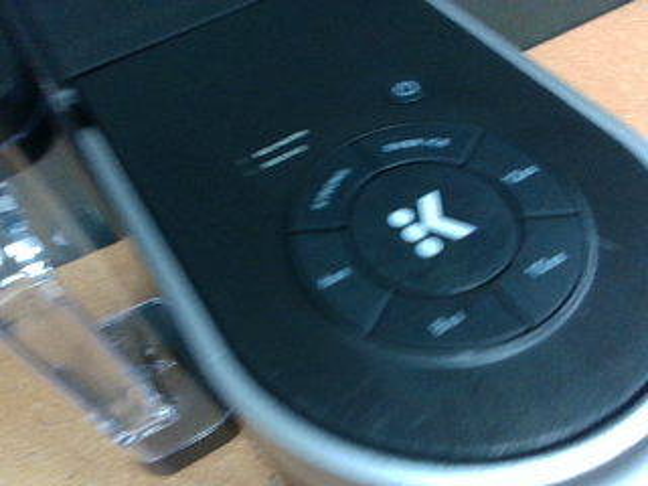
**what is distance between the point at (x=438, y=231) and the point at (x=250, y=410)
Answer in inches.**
~2 inches.

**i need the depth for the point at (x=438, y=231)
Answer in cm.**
~14 centimetres.

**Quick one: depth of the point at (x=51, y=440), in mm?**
~443 millimetres.

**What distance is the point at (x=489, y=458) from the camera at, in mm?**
~112 millimetres.

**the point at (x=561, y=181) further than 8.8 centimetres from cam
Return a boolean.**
True

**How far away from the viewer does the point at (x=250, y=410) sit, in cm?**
~12 centimetres.

